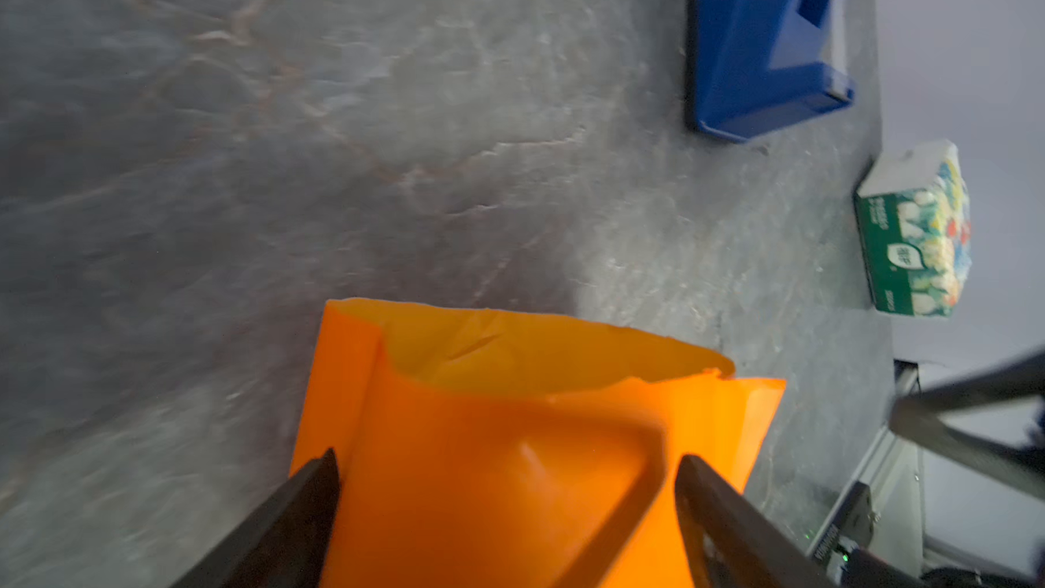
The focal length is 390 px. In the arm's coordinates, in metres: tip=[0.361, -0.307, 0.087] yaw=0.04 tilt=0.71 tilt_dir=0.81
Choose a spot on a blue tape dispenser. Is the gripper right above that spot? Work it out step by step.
Blue tape dispenser: pixel (764, 26)
Going straight down, the gripper lands at: (398, 399)
Offset right in the image: about 0.179 m
Offset up in the image: about 0.164 m
Image right, in the arm's axes = (cos(yaw), sin(yaw)) = (cos(0.04), sin(0.04)) = (0.999, 0.040)
Image up, in the arm's axes = (-sin(yaw), cos(yaw)) = (-0.040, 0.999)
Move = offset right * image right + offset up * image up = 0.179 * (0.999, 0.040) + 0.164 * (-0.040, 0.999) = (0.172, 0.171) m
Target = tip + move = (0.361, -0.307) + (0.172, 0.171) = (0.533, -0.136) m
Length of the move = sqrt(0.172^2 + 0.171^2) = 0.243 m
Lined up (within 0.02 m)? 0.243 >= 0.02, so no
